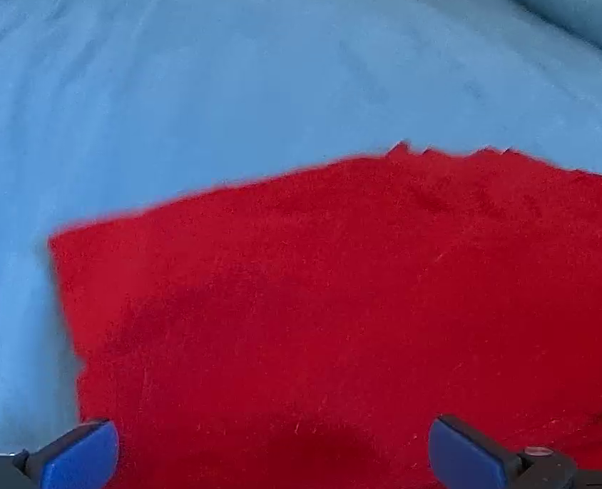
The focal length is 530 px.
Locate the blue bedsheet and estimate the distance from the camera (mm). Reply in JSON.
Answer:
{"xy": [66, 93], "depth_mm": 361}

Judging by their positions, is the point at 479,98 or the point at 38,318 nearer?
the point at 38,318

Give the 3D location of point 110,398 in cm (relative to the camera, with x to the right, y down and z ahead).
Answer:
(-6.1, 4.9, 15.7)

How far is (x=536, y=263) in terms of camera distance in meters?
0.239

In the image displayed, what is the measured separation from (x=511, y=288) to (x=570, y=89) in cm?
38.1

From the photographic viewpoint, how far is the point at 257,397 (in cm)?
16.4

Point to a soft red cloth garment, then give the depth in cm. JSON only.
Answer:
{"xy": [423, 321], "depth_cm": 20.3}

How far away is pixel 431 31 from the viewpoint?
0.588 m

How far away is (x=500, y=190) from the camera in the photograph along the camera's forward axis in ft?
0.976

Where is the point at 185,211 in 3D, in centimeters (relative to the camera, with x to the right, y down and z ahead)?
(-5.4, -1.6, 24.4)

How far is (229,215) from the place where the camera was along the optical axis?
0.245m

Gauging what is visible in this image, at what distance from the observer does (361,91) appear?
0.399m

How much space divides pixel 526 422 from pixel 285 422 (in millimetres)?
87

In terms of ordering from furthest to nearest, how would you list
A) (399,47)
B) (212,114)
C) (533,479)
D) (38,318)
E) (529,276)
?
(399,47), (212,114), (529,276), (38,318), (533,479)

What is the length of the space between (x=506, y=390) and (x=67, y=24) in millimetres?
567

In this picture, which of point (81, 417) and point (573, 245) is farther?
point (573, 245)

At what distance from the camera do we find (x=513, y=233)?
25.9 centimetres

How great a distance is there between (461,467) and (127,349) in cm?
11.7

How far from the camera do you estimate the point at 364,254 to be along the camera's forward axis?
0.763ft
